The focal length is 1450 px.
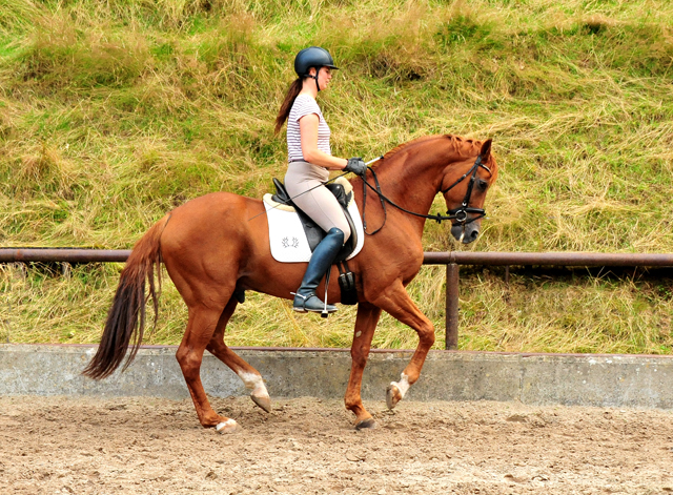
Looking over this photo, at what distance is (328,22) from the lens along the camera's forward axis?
22156mm

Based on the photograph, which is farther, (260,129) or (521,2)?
(521,2)

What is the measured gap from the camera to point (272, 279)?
11.0 m

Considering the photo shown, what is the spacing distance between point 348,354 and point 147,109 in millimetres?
8455

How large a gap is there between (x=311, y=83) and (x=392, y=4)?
488 inches

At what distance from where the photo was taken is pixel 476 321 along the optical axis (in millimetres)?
14555

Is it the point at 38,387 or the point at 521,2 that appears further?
the point at 521,2

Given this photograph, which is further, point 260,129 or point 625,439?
point 260,129

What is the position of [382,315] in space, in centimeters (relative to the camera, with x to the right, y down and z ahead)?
(47, 70, 1485)

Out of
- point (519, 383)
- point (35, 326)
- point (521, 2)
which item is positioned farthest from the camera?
point (521, 2)

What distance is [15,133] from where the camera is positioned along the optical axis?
61.9ft

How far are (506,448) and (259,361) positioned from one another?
11.0ft

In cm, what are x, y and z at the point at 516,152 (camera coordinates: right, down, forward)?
(223, -117, 1787)

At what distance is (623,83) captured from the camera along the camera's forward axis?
64.1ft

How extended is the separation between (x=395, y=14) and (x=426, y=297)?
8.36m

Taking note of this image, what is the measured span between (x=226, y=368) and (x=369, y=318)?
64.6 inches

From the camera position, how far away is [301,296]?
10.5 meters

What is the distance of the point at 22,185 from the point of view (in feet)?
57.6

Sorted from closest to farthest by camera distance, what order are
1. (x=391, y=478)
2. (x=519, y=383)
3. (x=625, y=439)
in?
(x=391, y=478) < (x=625, y=439) < (x=519, y=383)

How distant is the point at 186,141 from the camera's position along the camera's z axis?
18953mm

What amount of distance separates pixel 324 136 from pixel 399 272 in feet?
3.89

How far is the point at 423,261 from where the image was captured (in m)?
12.3

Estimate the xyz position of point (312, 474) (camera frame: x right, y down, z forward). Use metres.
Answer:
(-0.14, 1.32, 8.41)
